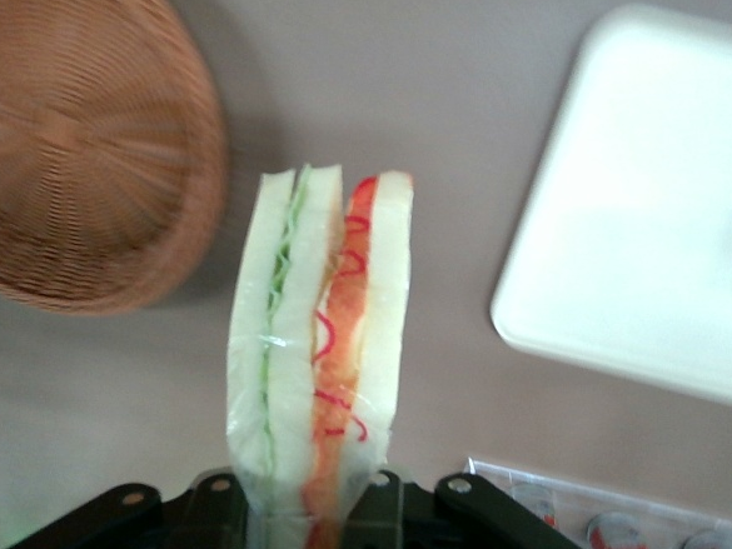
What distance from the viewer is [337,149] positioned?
391mm

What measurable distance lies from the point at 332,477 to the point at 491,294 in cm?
33.6

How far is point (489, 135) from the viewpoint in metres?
0.373

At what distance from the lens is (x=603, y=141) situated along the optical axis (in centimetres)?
36.4

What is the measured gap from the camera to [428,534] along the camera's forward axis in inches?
3.93

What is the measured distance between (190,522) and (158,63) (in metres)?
0.369

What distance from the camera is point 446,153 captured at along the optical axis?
1.255 ft

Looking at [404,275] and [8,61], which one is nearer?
[404,275]

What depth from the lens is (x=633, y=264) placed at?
0.395 metres

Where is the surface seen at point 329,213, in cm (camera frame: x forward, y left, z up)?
(13.2, 1.0, 1.7)

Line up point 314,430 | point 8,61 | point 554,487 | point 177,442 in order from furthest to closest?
point 177,442 → point 554,487 → point 8,61 → point 314,430

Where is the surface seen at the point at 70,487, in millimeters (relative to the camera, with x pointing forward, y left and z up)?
(569, 347, -250)

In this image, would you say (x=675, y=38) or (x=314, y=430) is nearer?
(x=314, y=430)

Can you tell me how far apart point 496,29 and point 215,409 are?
0.430m

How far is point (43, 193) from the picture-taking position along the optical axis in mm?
422

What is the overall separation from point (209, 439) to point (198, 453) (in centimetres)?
2.6

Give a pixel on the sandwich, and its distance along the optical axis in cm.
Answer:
[322,350], 11.3 cm

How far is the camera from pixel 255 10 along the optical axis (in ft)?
1.185
